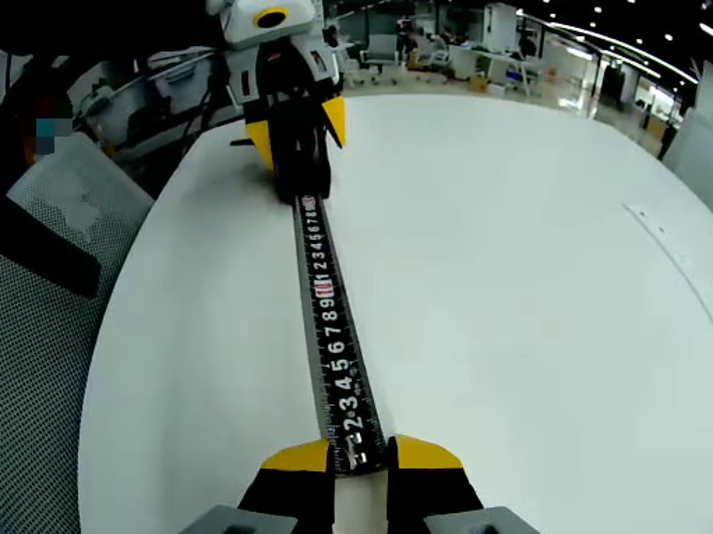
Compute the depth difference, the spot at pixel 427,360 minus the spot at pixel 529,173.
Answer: -14.7 cm
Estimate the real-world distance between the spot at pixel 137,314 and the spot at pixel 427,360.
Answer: 21.5 cm
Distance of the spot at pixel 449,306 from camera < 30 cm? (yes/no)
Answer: Yes
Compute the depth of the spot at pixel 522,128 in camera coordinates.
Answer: 42.2 cm
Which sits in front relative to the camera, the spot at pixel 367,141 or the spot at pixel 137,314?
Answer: The spot at pixel 137,314
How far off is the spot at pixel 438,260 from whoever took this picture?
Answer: 20.1 cm
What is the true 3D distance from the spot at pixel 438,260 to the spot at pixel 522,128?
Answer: 40.4 cm
